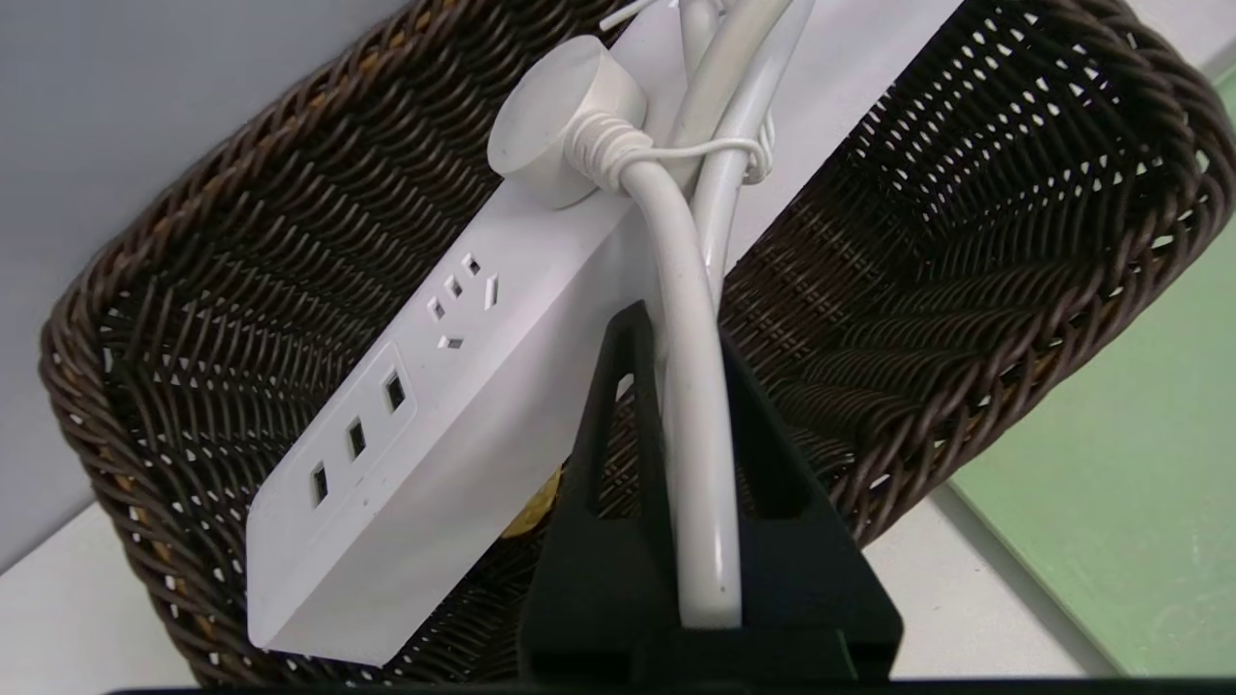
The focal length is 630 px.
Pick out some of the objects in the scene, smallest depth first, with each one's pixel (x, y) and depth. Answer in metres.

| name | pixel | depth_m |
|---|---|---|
| brown wicker basket | [1043, 171] | 0.189 |
| green mat | [1117, 492] | 0.228 |

